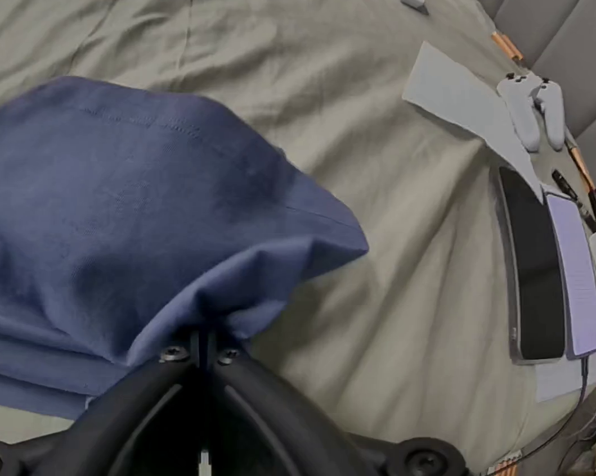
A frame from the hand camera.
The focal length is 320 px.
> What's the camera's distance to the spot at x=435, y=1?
~43.2 cm.
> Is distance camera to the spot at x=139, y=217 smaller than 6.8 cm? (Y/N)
N.
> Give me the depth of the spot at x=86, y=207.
~10.1 cm.
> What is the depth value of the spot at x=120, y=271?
~10.3 cm.
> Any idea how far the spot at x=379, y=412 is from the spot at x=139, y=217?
~14.4 cm.
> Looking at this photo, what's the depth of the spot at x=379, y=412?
~14.6 cm.
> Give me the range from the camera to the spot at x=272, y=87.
~20.6 cm.
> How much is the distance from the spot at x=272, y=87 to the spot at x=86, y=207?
~15.5 cm.
